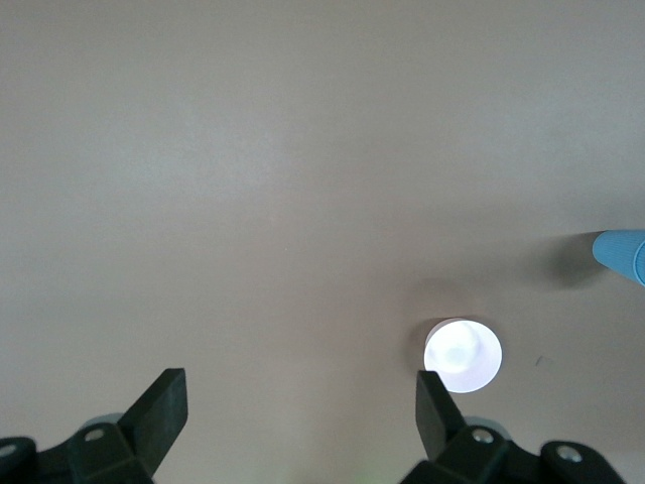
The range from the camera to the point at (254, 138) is 59.7 centimeters.
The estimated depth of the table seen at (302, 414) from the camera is 66.5 centimeters.
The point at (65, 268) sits 64.2 centimeters from the camera.
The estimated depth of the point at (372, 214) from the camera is 60.8 centimeters.
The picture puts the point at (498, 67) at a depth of 56.7 centimeters.
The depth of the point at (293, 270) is 62.6 centimeters.
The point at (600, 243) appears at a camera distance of 58.3 centimeters.
